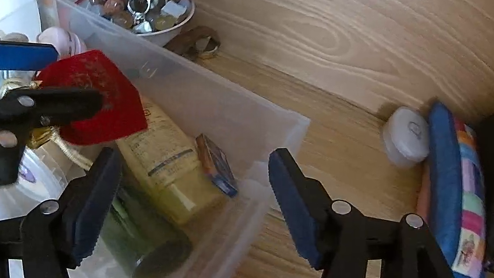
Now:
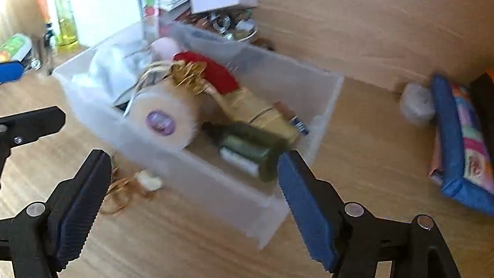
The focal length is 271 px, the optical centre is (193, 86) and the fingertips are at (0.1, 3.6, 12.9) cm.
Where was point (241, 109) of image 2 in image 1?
[140, 148]
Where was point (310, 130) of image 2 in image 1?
[242, 189]
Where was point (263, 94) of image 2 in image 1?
[185, 117]
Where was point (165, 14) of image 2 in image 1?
out of view
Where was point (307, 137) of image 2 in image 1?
[236, 200]
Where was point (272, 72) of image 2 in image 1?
[196, 92]
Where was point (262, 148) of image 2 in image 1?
[143, 246]
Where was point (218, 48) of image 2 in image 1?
[124, 45]
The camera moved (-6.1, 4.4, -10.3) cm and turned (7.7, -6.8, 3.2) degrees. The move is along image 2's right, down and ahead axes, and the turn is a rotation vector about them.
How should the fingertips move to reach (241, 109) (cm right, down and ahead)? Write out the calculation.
Match in image 1: (140, 148)
Lens distortion: small
Corrected for the turn = (140, 148) rotated by (-7.7, 6.8, -3.2) degrees = (176, 189)
Disparity in y = 189 - 109 = 80 px
Pixels from centre = 189 - 86 = 103 px
Depth = (focal length · move down - pixels from centre · move ahead) / disparity = (271 · 4.4 - 103 · (-10.3)) / 80 = (1192.4 - (-1060.9)) / 80 = 2253.3 / 80 = 28.2 cm
Right of the camera = (x - centre x) · depth / focal length = (241 - 193) · 28.2 / 271 = 5.0 cm
Down from the camera = (y - centre y) · depth / focal length = (109 - 86) · 28.2 / 271 = 2.4 cm
Offset = (right, down, depth) - fingertips = (5.0, 2.4, 28.2) - (0.1, 3.6, 12.9) = (4.9, -1.2, 15.3) cm
Is that point where the fingertips would close? no
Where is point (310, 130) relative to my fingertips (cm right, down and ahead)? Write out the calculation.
Match in image 1: (242, 189)
Lens distortion: small
Corrected for the turn = (242, 189) rotated by (-7.7, 6.8, -3.2) degrees = (288, 233)
Disparity in y = 233 - 130 = 103 px
Pixels from centre = 233 - 86 = 147 px
Depth = (focal length · move down - pixels from centre · move ahead) / disparity = (271 · 4.4 - 147 · (-10.3)) / 103 = (1192.4 - (-1514.1)) / 103 = 2706.5 / 103 = 26.3 cm
Right of the camera ≈ 12.2 cm
Down from the camera ≈ 4.6 cm
Offset = (right, down, depth) - fingertips = (12.2, 4.6, 26.3) - (0.1, 3.6, 12.9) = (12.1, 1.0, 13.4) cm
Is that point where the fingertips would close? no
